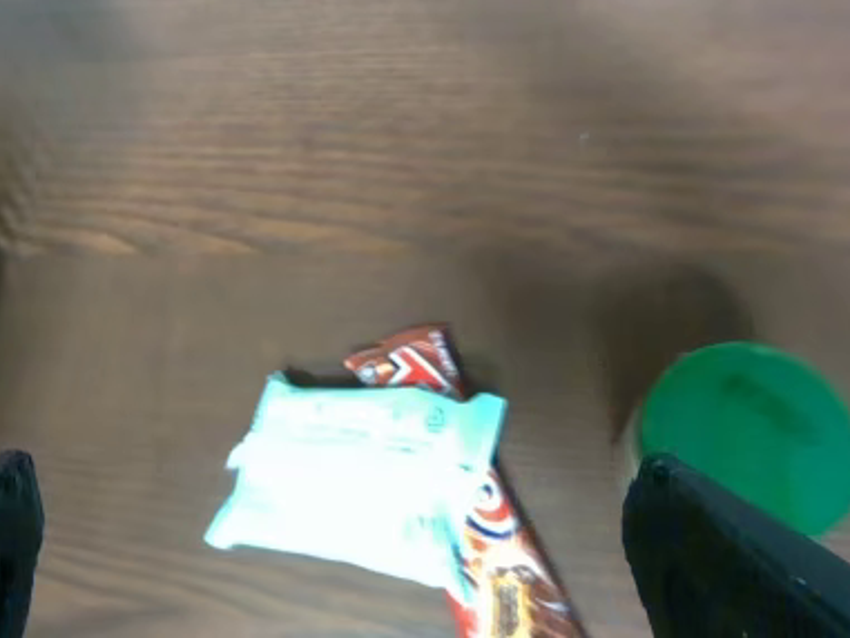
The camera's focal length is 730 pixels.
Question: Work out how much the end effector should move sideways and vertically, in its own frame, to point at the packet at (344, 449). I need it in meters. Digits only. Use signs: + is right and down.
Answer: +0.008, +0.146

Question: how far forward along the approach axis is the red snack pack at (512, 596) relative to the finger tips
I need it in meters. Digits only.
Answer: 0.127

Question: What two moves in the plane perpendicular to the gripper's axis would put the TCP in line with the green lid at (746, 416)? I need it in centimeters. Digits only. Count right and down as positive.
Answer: +14.1, +8.7

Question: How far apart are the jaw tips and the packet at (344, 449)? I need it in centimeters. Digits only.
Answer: 22.2

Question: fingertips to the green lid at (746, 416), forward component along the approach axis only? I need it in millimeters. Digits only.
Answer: 119

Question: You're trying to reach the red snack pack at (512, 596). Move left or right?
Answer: right

